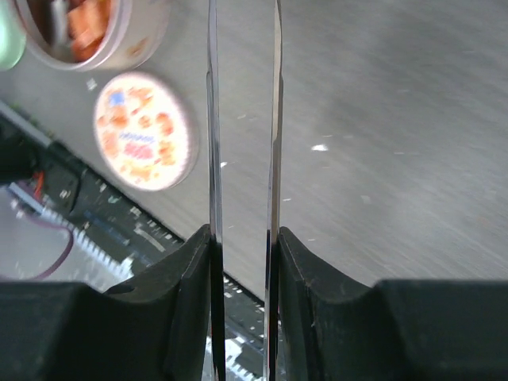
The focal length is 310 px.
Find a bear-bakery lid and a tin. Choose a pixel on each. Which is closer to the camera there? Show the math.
Bear-bakery lid: at (145, 139), depth ≈ 34.7 cm
Tin: at (138, 21), depth ≈ 27.7 cm
Comparison: 27.7 < 34.7
Answer: tin
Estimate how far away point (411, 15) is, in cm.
23.3
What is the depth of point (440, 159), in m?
0.256
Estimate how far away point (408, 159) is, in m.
0.266
